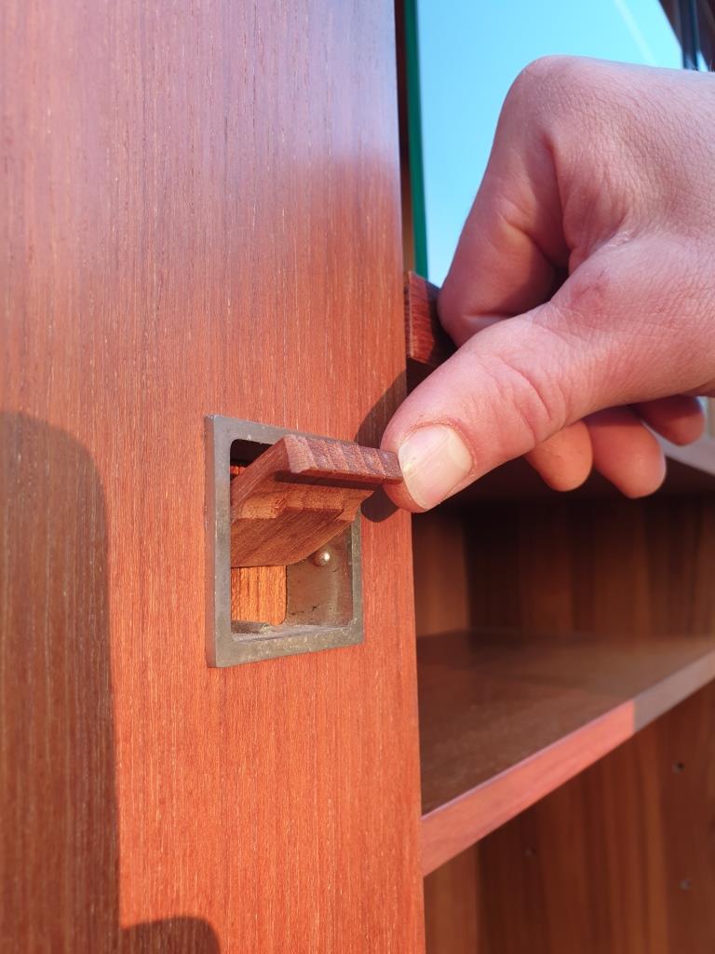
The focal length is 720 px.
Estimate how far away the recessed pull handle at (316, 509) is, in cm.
14.4
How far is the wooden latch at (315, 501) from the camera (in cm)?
14.4
